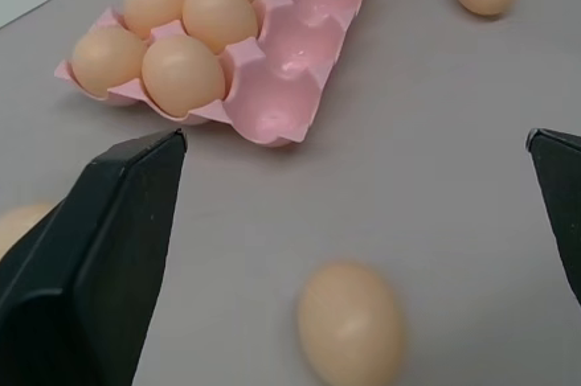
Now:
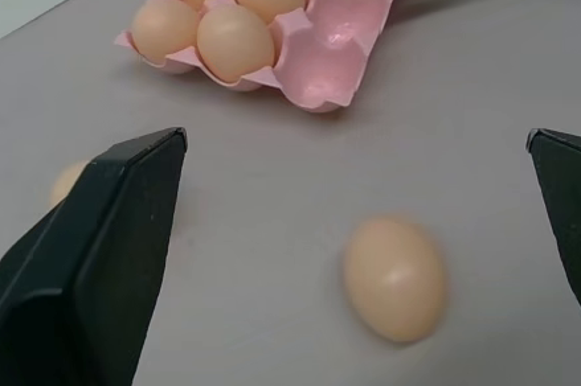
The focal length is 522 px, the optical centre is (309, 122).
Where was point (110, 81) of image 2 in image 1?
[49, 113]
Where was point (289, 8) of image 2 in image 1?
[240, 38]
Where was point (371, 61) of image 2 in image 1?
[325, 93]
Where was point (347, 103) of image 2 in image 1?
[301, 138]
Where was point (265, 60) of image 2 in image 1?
[215, 93]
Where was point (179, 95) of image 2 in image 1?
[124, 129]
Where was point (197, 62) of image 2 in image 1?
[142, 96]
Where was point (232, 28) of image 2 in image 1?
[180, 59]
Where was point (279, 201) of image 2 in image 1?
[231, 243]
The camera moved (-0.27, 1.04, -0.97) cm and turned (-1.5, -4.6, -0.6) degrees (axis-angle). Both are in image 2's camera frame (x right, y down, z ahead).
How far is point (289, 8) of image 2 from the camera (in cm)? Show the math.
Match in image 1: (240, 38)
Lens distortion: small
Corrected for the turn = (240, 38) rotated by (1.5, 4.6, 0.6) degrees = (283, 24)
Shift in y = 24 − 8 = 16 px
Pixels from centre = 24 − 122 = -98 px
Depth = (focal length × move down − pixels from centre × move ahead) ÷ shift = (522 × 1.04 − (-98) × (-0.97)) ÷ 16 = (542.88 − 95.06) ÷ 16 = 447.82 ÷ 16 = 28.0 cm
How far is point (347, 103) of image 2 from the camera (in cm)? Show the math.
Match in image 1: (301, 138)
Lens distortion: small
Corrected for the turn = (301, 138) rotated by (1.5, 4.6, 0.6) degrees = (343, 124)
Shift in y = 124 − 103 = 21 px
Pixels from centre = 124 − 122 = 2 px
Depth = (focal length × move down − pixels from centre × move ahead) ÷ shift = (522 × 1.04 − 2 × (-0.97)) ÷ 21 = (542.88 − (-1.94)) ÷ 21 = 544.82 ÷ 21 = 25.9 cm
